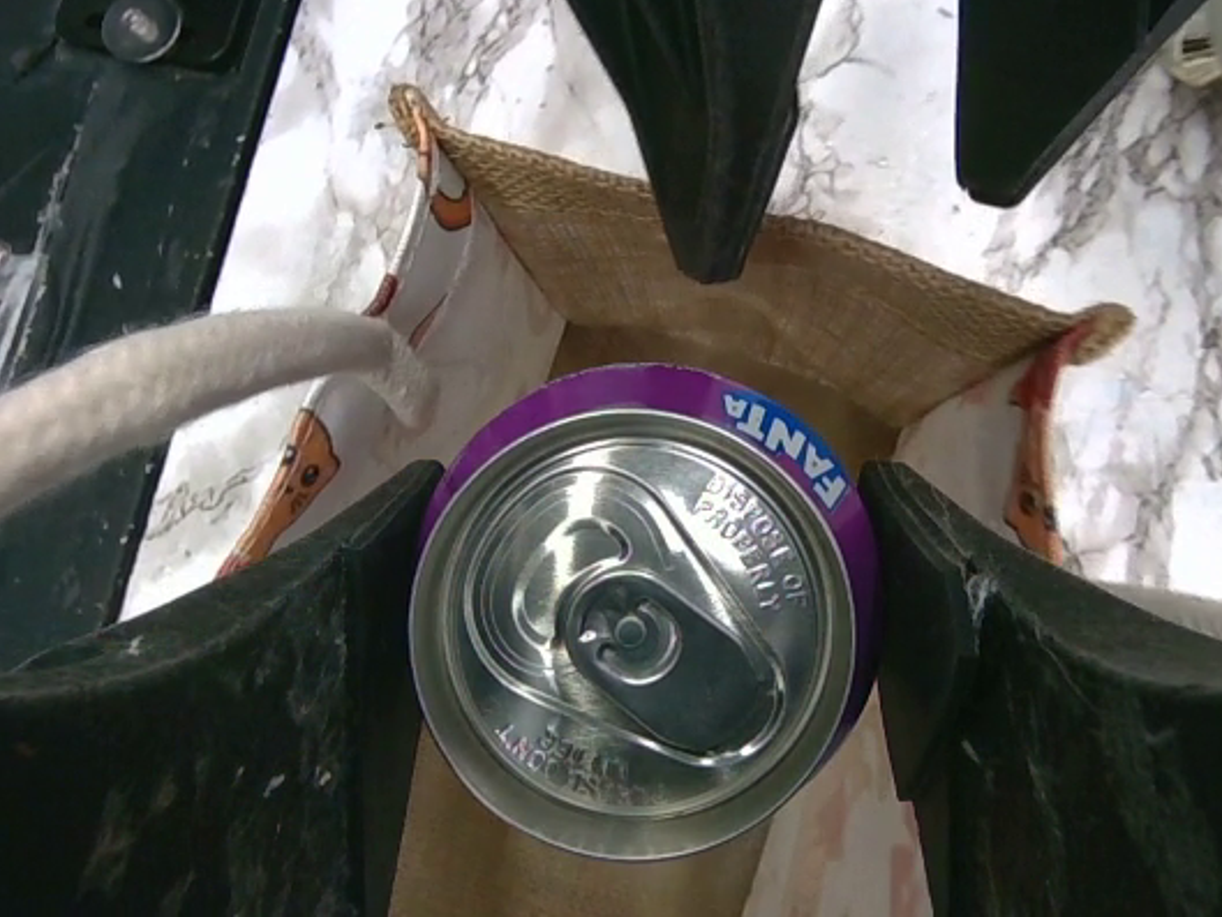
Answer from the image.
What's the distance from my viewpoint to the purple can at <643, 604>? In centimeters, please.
10.8cm.
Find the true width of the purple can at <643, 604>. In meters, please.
About 0.057m, judging by the image.
